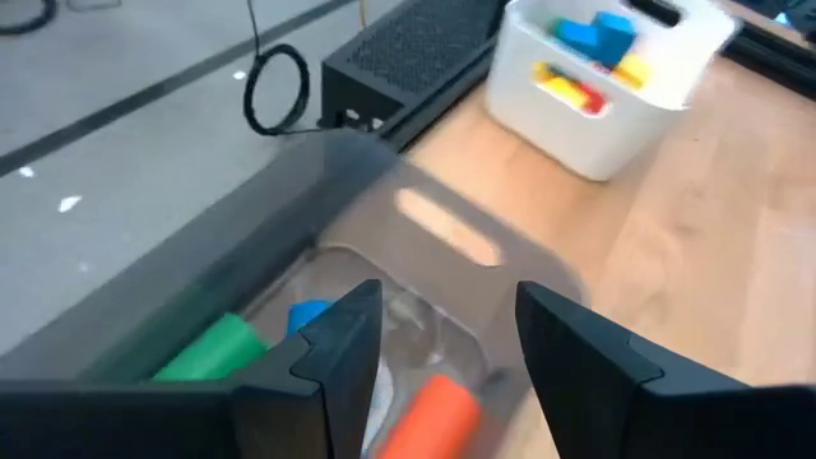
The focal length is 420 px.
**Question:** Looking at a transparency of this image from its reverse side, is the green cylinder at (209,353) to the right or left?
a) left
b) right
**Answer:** b

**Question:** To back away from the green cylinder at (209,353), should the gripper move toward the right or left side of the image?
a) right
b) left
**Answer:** a

